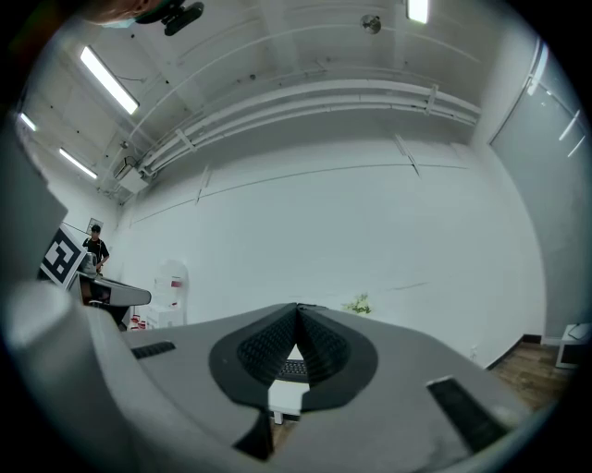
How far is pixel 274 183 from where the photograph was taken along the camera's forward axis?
4.611 feet

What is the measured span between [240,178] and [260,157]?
42.3 centimetres

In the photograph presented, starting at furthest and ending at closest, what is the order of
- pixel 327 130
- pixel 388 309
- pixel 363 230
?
1. pixel 327 130
2. pixel 363 230
3. pixel 388 309

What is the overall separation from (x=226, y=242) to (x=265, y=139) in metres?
1.576

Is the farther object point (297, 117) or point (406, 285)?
point (297, 117)

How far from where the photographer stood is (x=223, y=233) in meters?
1.324

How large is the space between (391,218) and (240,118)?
1911mm

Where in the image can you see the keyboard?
(294,368)

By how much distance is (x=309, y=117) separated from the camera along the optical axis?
1.788 meters

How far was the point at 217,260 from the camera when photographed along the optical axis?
1229 mm

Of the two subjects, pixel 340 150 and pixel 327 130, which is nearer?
pixel 340 150

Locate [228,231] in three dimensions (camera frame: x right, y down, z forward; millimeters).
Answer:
(-681, -34, 1320)

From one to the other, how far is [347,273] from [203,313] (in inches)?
51.81

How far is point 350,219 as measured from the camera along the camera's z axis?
3.572ft

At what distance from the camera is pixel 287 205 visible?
1267 millimetres

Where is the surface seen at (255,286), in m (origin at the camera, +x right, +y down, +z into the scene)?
(-0.322, 0.418, 1.059)

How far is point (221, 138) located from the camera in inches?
58.06

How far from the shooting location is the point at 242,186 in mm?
1504
